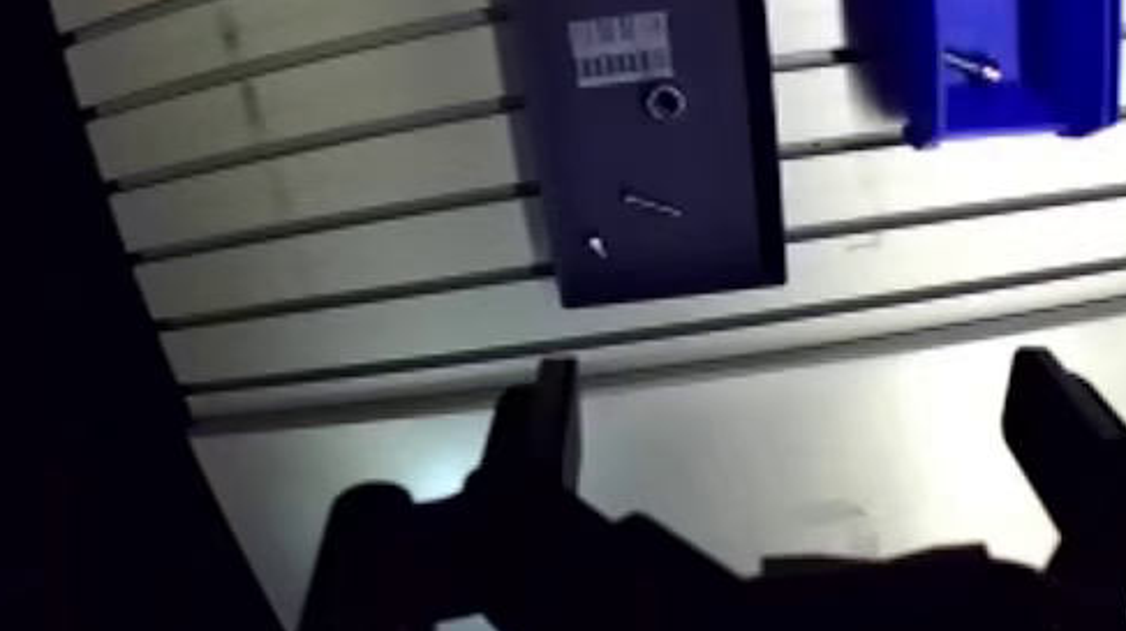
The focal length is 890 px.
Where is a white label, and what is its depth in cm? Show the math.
Position in the image: (620, 47)
Opposite edges: (571, 55), (670, 43)
Apparent size = √((670 − 571)² + (55 − 43)²) = 100 px
Real size ≈ 5.2 cm
Depth = focal length × real size ÷ apparent size = 890 × 5.2 ÷ 100 = 46.3 cm
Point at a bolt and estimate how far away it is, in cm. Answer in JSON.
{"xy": [965, 63], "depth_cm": 45.2}
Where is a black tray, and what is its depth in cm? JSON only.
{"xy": [741, 82], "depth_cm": 46.0}
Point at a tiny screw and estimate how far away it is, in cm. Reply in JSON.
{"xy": [597, 250], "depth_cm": 49.6}
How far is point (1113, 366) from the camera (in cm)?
52.7
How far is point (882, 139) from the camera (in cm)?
48.7
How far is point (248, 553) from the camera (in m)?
0.596
